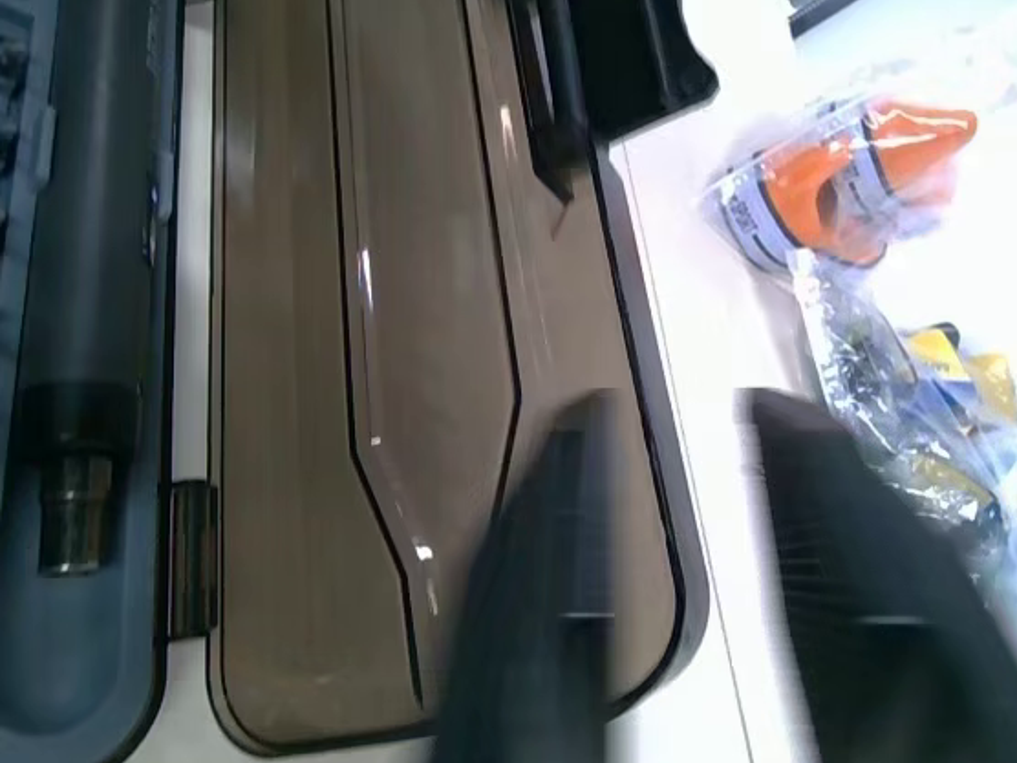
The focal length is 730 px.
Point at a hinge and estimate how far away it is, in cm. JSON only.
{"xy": [192, 496], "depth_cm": 13.2}
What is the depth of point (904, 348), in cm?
39.3
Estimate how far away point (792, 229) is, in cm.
39.6
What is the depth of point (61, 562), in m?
0.12
